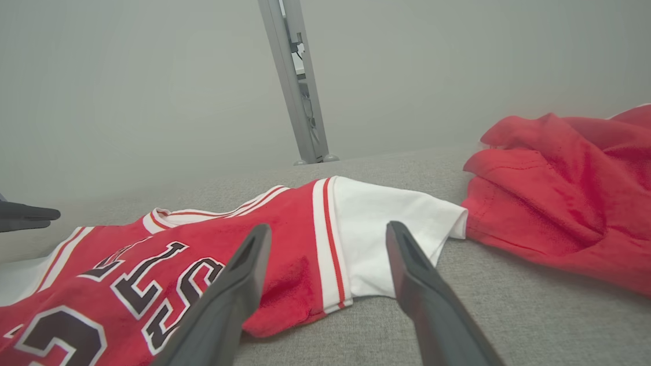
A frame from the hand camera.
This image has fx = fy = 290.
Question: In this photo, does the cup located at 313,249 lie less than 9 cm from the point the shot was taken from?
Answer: I don't see any cup in this image.

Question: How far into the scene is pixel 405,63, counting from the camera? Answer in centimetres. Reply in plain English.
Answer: The camera sees pixel 405,63 at a depth of 52.9 cm.

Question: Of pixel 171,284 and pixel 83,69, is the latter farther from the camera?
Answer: yes

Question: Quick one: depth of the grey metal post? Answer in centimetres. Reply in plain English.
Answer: The scene depth at the grey metal post is 56.8 cm.

